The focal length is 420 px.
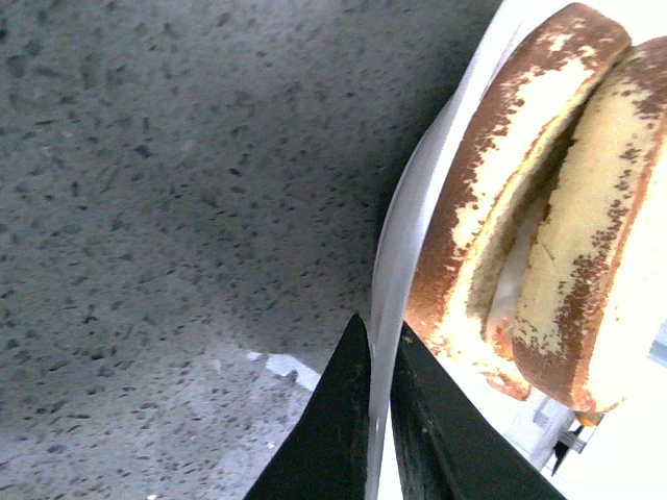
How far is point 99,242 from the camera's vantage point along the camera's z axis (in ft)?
0.255

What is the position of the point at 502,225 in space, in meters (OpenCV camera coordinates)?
(0.042, -0.008, 0.102)

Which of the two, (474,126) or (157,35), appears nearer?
(157,35)

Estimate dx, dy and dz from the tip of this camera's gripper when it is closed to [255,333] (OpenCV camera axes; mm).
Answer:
(-32, 3, 15)

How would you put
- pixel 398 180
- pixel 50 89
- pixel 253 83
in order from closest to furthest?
pixel 50 89 → pixel 253 83 → pixel 398 180

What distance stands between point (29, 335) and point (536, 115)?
11.5 cm

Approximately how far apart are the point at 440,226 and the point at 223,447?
9.3cm

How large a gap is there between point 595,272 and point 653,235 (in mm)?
17

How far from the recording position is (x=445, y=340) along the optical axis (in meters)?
0.112

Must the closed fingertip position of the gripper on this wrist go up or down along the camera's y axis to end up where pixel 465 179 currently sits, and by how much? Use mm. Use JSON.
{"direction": "up", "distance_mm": 36}

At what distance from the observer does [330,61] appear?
9.4 centimetres

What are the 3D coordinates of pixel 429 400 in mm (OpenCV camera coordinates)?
(16, 24, 70)

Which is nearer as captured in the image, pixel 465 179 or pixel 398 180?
pixel 465 179

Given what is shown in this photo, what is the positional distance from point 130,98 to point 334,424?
64 millimetres

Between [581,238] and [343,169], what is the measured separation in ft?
0.192

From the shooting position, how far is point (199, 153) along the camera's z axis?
0.083 m

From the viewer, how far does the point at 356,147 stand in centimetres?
10.9

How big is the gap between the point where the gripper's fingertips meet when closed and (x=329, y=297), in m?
0.033

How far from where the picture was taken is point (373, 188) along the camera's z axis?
4.78 inches

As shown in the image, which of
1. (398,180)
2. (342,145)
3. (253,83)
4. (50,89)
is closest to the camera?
(50,89)

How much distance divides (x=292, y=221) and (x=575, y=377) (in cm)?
7.8

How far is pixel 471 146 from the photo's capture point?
0.316 feet

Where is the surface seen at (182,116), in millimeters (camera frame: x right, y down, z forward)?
(-28, -27, 78)

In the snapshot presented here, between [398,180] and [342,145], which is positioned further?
[398,180]

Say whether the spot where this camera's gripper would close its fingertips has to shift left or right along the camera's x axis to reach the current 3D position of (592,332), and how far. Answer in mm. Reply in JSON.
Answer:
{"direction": "right", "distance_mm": 47}

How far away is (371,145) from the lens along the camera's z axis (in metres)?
0.113

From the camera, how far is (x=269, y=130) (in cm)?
9.1
